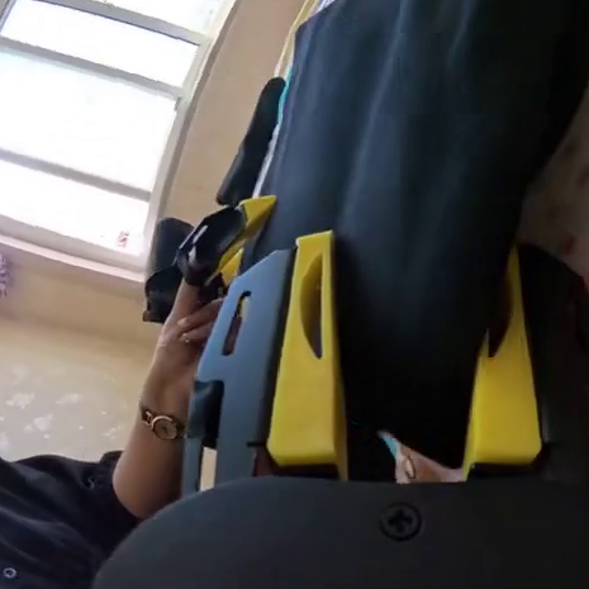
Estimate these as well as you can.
> What's the camera's distance to point (123, 281)?
1) 1.88 metres
2) 1.31 metres
1
> What's the camera's distance to point (128, 200)?
1) 1.17 metres
2) 1.88 metres
3) 3.02 metres
4) 4.84 metres
2
> What's the camera's distance to point (150, 103)?
1) 1.02 metres
2) 1.76 metres
2
